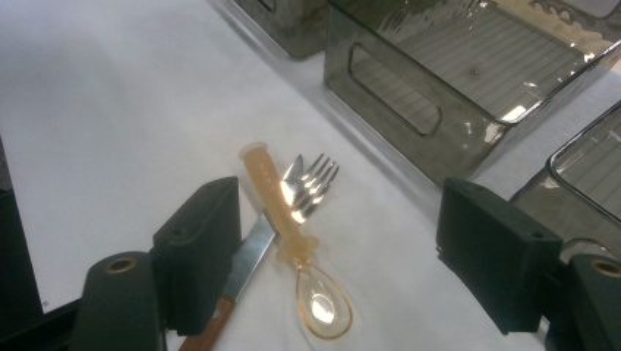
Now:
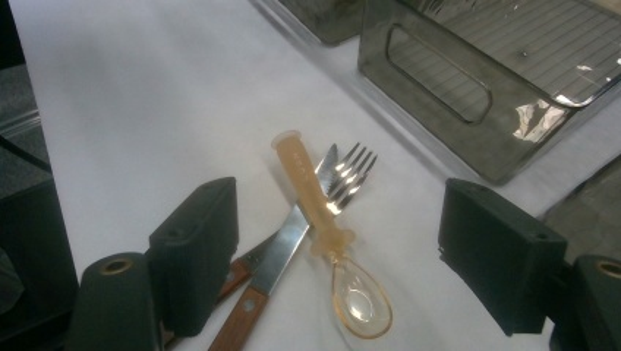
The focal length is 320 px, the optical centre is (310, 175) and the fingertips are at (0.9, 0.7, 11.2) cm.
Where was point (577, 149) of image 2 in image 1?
[521, 159]
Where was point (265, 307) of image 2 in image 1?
[232, 313]
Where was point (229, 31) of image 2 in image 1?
[200, 43]
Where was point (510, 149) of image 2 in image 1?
[460, 160]
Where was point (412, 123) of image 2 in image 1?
[374, 135]
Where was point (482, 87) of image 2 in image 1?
[434, 103]
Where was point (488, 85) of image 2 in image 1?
[438, 103]
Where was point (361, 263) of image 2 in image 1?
[324, 269]
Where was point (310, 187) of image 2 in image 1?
[276, 197]
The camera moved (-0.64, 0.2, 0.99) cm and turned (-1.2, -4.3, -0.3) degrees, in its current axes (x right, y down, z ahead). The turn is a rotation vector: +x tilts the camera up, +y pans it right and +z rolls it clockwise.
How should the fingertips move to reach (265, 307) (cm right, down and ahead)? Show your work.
Same point in image 1: (232, 313)
Lens distortion: small
Corrected for the turn = (232, 313) rotated by (1.2, 4.3, 0.3) degrees = (257, 303)
Disparity in x = 257 − 265 = -8 px, too small to triangulate
Estimated depth ≈ 17.4 cm
Right of the camera = (x − centre x) × depth / focal length = (265 − 310) × 17.4 / 320 = -2.4 cm
Down from the camera = (y − centre y) × depth / focal length = (307 − 175) × 17.4 / 320 = 7.2 cm
From the fingertips = (right, down, depth) − fingertips = (-2.4, 7.2, 17.4) − (0.9, 0.7, 11.2) = (-3.3, 6.5, 6.2) cm
Between the fingers? no
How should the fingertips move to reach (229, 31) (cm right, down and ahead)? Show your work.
Same point in image 1: (200, 43)
Lens distortion: small
Corrected for the turn = (200, 43) rotated by (1.2, 4.3, 0.3) degrees = (226, 38)
Disparity in y = 38 − 31 = 7 px, too small to triangulate
Estimated depth ≈ 30.8 cm
Right of the camera = (x − centre x) × depth / focal length = (229 − 310) × 30.8 / 320 = -7.8 cm
Down from the camera = (y − centre y) × depth / focal length = (31 − 175) × 30.8 / 320 = -13.9 cm
From the fingertips = (right, down, depth) − fingertips = (-7.8, -13.9, 30.8) − (0.9, 0.7, 11.2) = (-8.7, -14.6, 19.6) cm
Between the fingers? no
